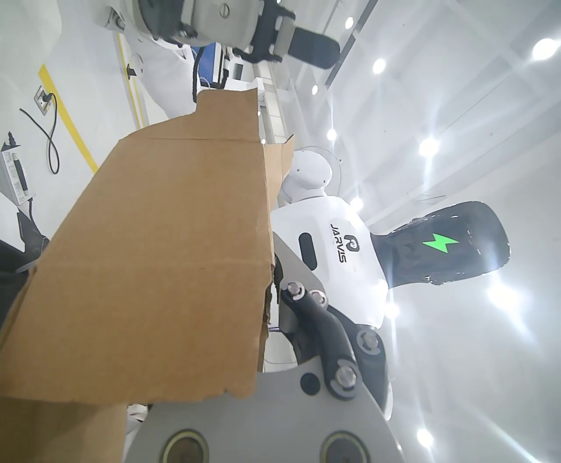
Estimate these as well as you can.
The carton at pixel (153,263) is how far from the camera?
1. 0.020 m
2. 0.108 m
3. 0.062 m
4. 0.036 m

3

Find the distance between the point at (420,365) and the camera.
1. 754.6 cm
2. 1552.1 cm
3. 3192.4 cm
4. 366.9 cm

4

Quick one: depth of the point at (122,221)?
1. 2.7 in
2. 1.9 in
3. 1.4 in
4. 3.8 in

1

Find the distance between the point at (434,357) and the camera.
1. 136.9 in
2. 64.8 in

1

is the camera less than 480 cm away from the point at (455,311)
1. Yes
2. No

1

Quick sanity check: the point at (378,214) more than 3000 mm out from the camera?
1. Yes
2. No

1

